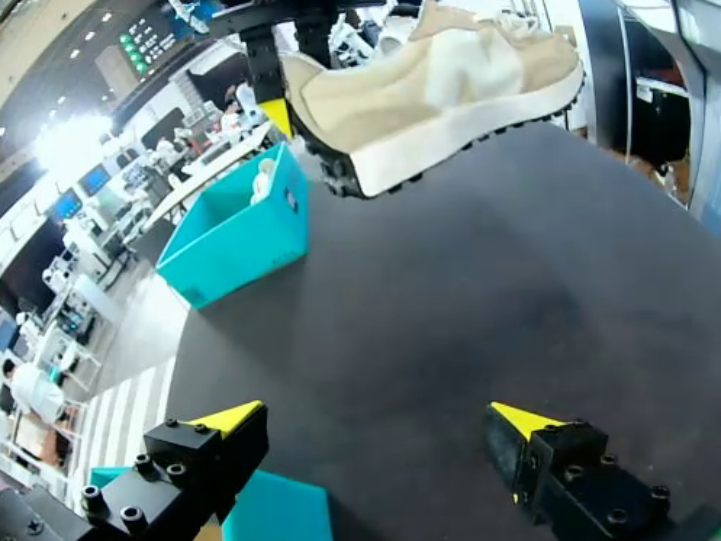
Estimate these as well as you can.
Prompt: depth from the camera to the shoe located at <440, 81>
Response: Estimated at 17 cm.

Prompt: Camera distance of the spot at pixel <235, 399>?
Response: Close to 40 cm.

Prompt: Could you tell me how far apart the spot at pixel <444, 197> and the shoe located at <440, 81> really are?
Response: ~37 cm

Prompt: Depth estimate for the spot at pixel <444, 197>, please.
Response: It's 53 cm away.

